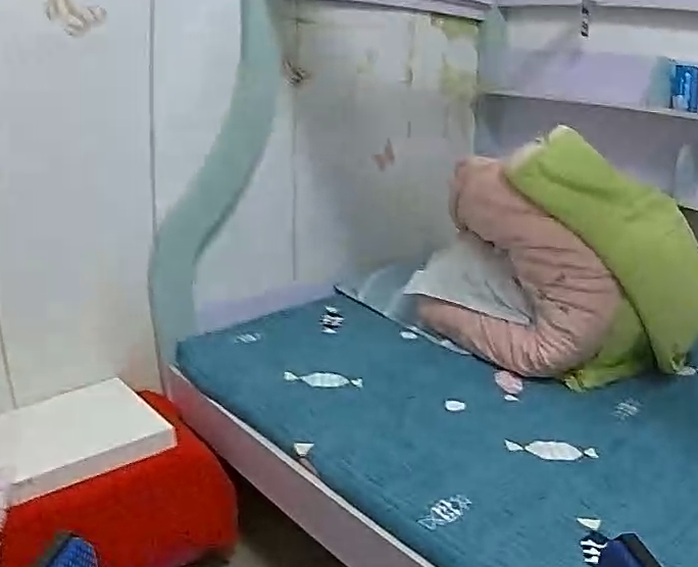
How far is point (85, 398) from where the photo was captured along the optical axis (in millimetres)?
1318

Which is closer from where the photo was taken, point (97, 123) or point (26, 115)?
point (26, 115)

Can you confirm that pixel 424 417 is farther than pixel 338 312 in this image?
No

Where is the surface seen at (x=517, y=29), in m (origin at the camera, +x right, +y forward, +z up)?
(0.546, 1.891, 0.848)

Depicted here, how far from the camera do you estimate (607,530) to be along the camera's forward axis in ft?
2.81

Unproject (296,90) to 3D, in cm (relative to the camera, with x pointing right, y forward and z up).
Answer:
(-13.3, 156.4, 50.2)

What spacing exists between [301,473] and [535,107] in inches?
53.82

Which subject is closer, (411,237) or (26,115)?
(26,115)

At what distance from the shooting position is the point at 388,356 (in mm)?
1457

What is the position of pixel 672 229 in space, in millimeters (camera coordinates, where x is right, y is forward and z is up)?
(749, 1319, 143)

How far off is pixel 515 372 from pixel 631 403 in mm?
272

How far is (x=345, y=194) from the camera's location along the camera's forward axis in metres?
1.75

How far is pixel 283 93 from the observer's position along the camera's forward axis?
1542mm

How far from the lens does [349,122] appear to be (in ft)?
5.58

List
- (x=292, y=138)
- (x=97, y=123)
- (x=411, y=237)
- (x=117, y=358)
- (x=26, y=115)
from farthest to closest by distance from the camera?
(x=411, y=237)
(x=292, y=138)
(x=117, y=358)
(x=97, y=123)
(x=26, y=115)

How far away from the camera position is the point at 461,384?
1328 millimetres

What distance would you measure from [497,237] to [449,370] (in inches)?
13.05

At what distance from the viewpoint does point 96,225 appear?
4.335ft

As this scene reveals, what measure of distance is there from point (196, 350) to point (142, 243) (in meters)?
0.28

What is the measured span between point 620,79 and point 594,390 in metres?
0.94

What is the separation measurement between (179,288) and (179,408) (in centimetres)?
29.3

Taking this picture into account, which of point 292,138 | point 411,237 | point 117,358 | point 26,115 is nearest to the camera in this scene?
point 26,115

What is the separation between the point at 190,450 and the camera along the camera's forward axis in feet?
4.00
